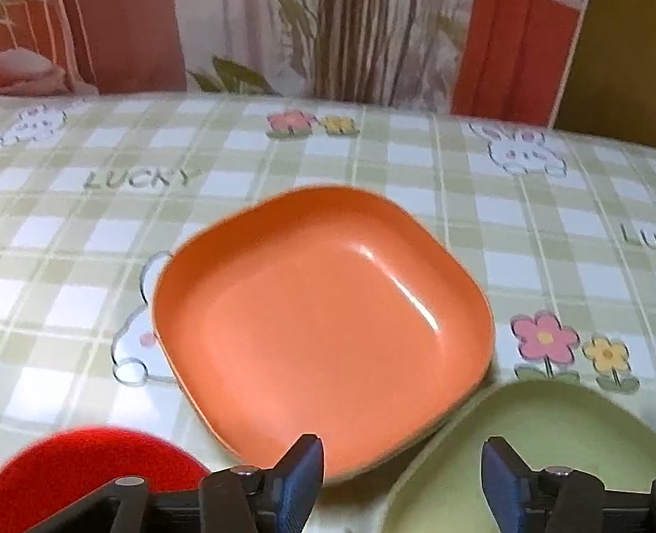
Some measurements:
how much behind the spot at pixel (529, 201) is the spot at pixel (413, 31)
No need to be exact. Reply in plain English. by 0.09 meters
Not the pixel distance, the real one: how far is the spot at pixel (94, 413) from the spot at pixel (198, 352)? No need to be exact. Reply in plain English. About 0.07 meters, straight-line.
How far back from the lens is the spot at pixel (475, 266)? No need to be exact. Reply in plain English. Somewhere near 0.33 meters.
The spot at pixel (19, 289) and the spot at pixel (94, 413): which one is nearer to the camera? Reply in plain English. The spot at pixel (94, 413) is nearer the lens.
